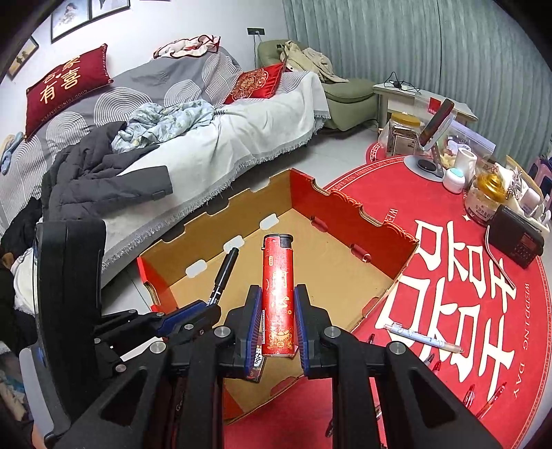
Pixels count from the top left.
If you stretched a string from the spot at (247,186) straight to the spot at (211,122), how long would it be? That's roughly 47.7 cm.
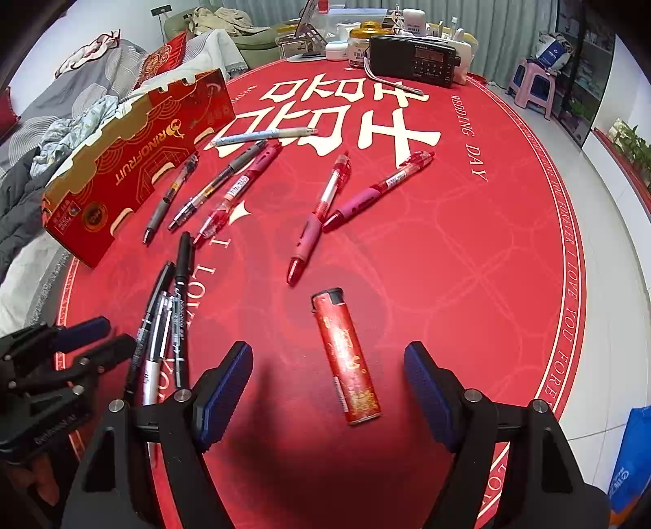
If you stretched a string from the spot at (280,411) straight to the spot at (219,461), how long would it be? That's roughly 5.5 cm.
